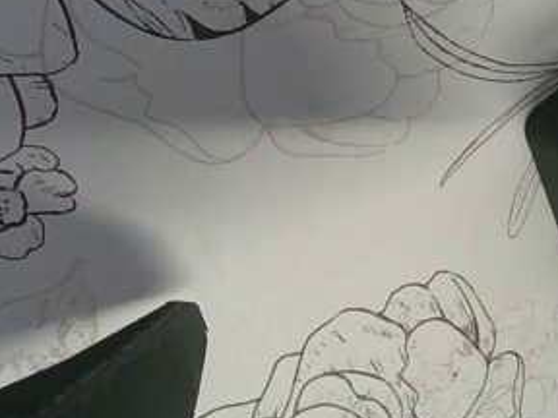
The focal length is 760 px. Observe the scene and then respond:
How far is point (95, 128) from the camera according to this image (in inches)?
5.75

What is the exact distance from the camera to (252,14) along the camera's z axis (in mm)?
151

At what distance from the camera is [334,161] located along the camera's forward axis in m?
0.171

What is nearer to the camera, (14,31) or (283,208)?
(14,31)

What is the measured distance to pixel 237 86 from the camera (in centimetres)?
15.5

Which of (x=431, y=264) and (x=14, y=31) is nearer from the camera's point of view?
(x=14, y=31)

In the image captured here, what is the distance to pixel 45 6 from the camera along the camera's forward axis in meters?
0.135

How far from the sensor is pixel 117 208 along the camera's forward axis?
0.154 metres

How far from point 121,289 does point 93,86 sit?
0.139 ft

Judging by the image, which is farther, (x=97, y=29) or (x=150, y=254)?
(x=150, y=254)

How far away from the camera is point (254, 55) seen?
0.505ft

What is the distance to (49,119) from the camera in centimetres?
14.2

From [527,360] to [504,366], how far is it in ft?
0.034

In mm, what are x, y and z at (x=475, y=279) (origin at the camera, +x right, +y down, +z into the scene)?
(55, 20, 207)

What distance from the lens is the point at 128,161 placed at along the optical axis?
0.496ft

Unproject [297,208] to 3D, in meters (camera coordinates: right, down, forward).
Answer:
(0.005, 0.000, 0.172)

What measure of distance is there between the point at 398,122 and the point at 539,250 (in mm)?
71

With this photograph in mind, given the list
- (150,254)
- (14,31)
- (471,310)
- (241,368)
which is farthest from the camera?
(471,310)

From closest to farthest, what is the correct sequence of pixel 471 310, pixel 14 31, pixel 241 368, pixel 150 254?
pixel 14 31
pixel 150 254
pixel 241 368
pixel 471 310

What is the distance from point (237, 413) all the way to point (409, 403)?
5.5 cm

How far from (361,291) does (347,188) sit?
0.029m

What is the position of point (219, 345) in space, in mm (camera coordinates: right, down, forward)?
(-13, 31, 177)

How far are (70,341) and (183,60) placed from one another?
0.061 m
